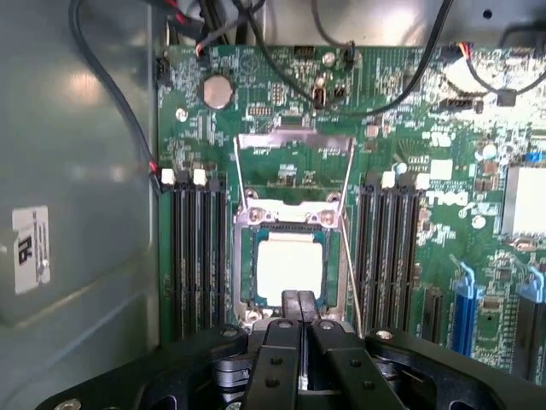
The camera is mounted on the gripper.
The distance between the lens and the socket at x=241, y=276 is 23 cm.
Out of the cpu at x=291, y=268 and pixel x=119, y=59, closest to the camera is pixel x=119, y=59.
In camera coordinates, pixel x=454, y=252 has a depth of 22 cm.
